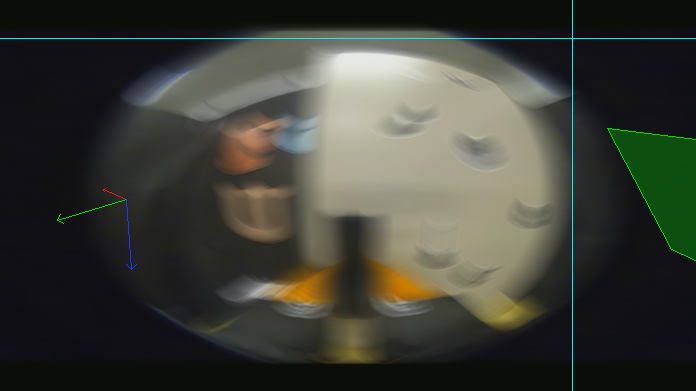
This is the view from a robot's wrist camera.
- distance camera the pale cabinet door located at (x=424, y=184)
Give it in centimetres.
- About 18.0 centimetres.
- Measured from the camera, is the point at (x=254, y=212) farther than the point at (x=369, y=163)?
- Yep.
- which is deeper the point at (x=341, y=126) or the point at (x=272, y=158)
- The point at (x=272, y=158).
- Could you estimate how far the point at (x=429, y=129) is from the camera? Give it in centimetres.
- About 17.6 centimetres.
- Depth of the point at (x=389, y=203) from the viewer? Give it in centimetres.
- About 18.3 centimetres.
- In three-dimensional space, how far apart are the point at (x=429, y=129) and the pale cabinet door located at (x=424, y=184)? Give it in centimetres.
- About 7.6 centimetres.
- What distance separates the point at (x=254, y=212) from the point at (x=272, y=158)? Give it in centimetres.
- About 29.0 centimetres.
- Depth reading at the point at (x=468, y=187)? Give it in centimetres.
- About 17.7 centimetres.
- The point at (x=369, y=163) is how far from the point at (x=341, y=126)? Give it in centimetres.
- About 5.9 centimetres.
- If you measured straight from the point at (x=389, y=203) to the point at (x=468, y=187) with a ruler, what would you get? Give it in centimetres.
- About 10.2 centimetres.
